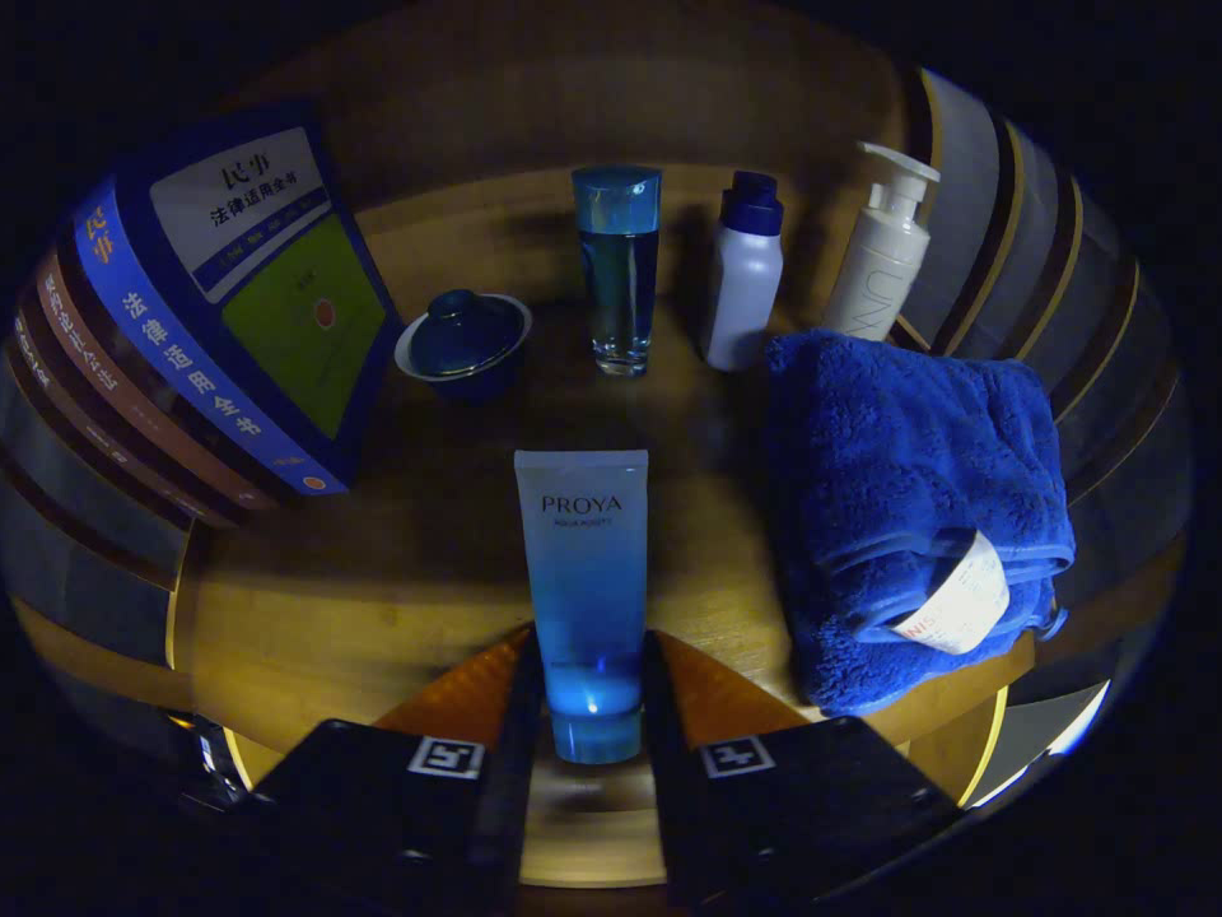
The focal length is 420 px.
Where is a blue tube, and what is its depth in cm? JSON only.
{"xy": [586, 586], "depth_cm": 11.1}
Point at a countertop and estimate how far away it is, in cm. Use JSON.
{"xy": [344, 611], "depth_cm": 18.7}
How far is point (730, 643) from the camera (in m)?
0.17
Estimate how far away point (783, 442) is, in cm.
17.0
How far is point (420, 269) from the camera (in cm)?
24.3
